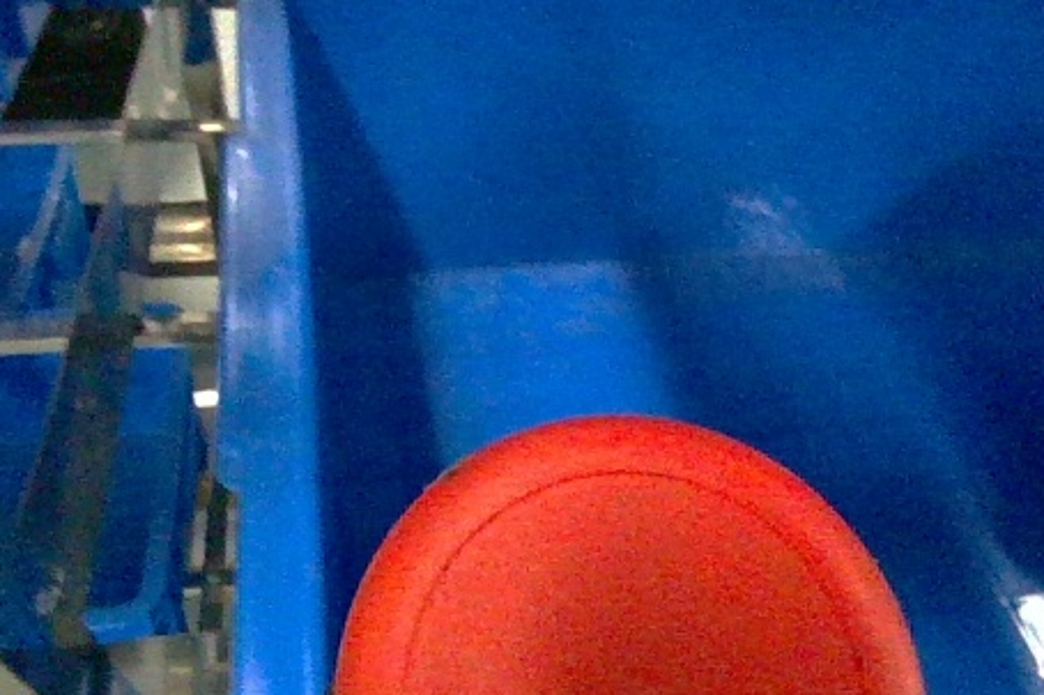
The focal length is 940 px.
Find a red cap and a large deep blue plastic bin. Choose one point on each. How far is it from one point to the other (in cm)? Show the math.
Red cap: at (626, 663), depth ~ 6.4 cm
Large deep blue plastic bin: at (872, 222), depth ~ 52.0 cm
Offset in the image plane ~ 22.2 cm
Depth offset = 52.0 - 6.4 = 45.6 cm
Distance = sqrt(offset in the image plane**2 + depth offset**2) = sqrt(22.2**2 + 45.6**2) = 50.7 cm
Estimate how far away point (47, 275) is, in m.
0.92
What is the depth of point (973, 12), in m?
0.42
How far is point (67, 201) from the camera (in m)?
0.97
